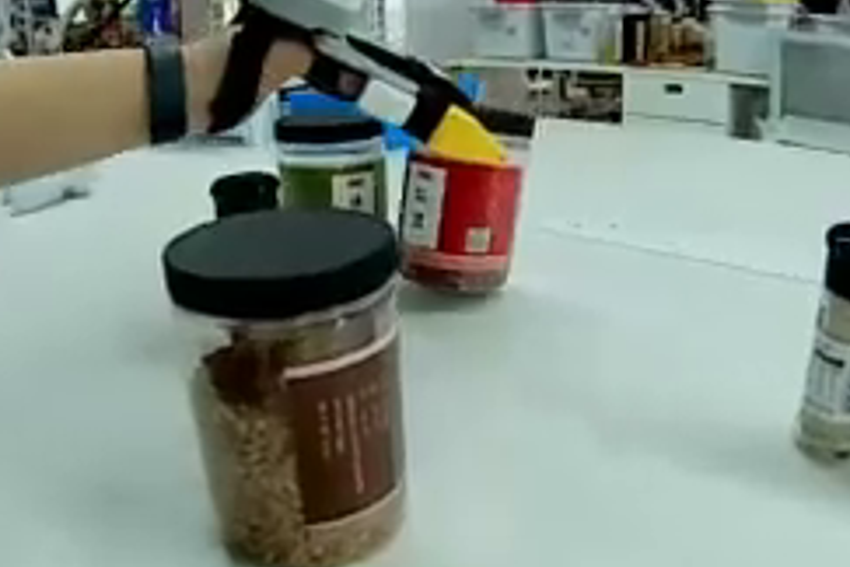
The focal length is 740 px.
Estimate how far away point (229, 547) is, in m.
0.278
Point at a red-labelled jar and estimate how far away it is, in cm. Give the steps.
Position in the image: (459, 208)
Endpoints: (399, 217), (514, 226)
Size in pixels = √((514 − 399)² + (226 − 217)²) = 115 px
Real size ≈ 7.5 cm
Depth = focal length × real size / size in pixels = 740 × 7.5 / 115 = 48.3 cm
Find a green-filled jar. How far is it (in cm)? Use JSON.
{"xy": [327, 148], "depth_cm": 51.7}
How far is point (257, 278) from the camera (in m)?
0.225
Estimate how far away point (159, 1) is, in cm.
125.6
